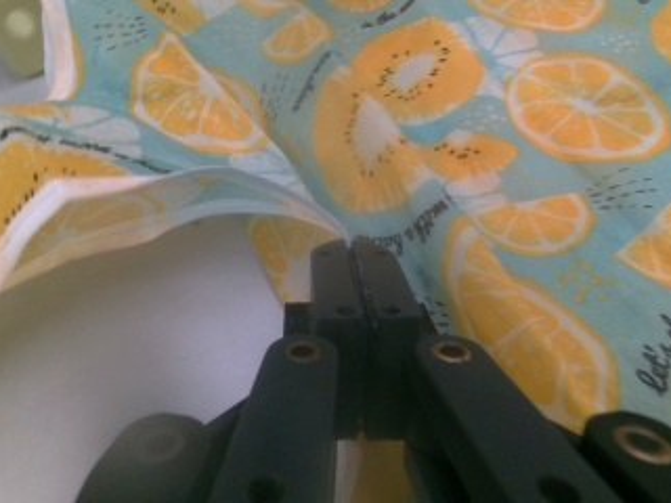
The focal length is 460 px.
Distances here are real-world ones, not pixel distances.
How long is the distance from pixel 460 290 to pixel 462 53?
106 millimetres

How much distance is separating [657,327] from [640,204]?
0.045 meters

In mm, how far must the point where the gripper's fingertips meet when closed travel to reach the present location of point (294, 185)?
27

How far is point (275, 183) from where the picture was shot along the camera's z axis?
0.382 ft

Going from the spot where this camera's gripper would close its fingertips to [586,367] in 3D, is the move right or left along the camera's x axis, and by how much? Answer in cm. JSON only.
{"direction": "right", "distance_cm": 4.5}

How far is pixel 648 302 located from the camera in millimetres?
94

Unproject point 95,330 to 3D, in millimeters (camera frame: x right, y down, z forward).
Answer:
(-65, 21, 118)

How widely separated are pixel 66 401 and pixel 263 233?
0.064 meters

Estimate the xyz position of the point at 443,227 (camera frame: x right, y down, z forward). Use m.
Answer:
(0.024, -0.005, 0.103)

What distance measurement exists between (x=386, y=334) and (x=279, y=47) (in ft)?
0.454

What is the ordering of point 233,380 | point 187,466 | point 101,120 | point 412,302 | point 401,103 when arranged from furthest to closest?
1. point 401,103
2. point 101,120
3. point 233,380
4. point 412,302
5. point 187,466

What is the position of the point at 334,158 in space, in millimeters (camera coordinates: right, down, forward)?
(-1, -29, 142)

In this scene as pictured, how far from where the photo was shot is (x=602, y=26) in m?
0.174

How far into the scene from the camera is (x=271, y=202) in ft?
0.364

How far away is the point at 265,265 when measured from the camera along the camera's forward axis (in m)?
0.108

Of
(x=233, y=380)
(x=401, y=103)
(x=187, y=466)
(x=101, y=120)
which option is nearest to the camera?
(x=187, y=466)

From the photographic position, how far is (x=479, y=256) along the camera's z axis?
3.87 inches

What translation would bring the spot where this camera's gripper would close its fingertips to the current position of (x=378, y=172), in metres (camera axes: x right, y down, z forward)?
(0.010, -0.028, 0.017)

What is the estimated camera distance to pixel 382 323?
0.249 feet

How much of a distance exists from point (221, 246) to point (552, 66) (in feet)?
0.429

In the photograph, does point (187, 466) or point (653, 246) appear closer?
point (187, 466)

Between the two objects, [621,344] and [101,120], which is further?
[101,120]

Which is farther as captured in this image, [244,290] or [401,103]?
[401,103]

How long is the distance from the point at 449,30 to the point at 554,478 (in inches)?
6.39

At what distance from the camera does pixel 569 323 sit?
9.3 cm

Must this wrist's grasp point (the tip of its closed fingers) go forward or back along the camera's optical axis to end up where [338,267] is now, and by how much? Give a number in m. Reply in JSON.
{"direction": "back", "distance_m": 0.022}

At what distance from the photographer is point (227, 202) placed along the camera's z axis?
113mm
